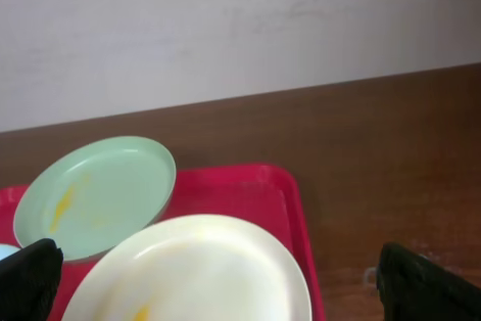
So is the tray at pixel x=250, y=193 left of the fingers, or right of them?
right
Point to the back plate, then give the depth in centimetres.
x=98, y=193, 40.3 centimetres
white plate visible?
yes
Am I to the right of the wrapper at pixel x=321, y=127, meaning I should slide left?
no wrapper in view
